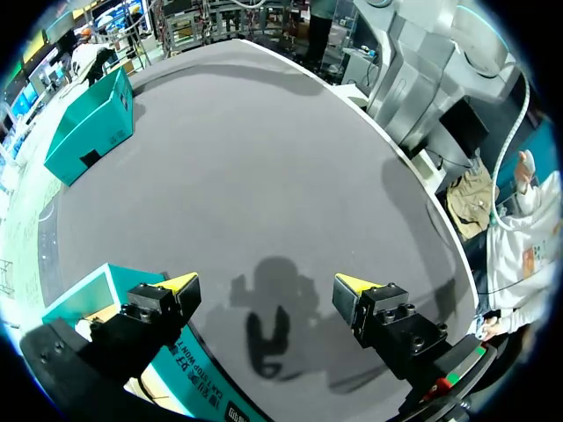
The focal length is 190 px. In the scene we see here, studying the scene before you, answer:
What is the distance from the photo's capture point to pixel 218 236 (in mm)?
300

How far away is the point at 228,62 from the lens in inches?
21.70

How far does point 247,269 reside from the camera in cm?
28.4

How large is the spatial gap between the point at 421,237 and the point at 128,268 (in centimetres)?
62.1

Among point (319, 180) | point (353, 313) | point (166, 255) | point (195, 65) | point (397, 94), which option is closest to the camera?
point (353, 313)

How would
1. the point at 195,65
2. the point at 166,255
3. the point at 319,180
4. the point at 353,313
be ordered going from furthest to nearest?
1. the point at 195,65
2. the point at 319,180
3. the point at 166,255
4. the point at 353,313

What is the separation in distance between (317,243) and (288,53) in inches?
117.45

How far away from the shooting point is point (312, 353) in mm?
235

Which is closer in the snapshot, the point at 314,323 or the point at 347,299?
the point at 347,299

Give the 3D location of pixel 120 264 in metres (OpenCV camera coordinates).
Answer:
(-0.302, 0.105, 0.257)

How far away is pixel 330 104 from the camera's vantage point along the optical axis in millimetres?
471

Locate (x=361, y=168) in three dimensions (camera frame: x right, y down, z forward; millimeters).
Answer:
(196, -96, 382)

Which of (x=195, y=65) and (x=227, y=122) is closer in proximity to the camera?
(x=227, y=122)

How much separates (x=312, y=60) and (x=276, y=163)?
246.0 cm

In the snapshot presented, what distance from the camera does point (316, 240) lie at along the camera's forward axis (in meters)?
0.311

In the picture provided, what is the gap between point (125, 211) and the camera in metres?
0.298

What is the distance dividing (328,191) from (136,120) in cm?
58.2

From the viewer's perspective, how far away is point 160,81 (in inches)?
19.43

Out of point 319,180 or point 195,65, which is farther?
point 195,65

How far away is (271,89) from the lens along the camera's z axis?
0.475 metres

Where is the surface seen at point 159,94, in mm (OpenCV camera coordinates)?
(-397, -398, 454)

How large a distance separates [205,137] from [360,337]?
0.435 metres

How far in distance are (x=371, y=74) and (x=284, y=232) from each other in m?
1.198
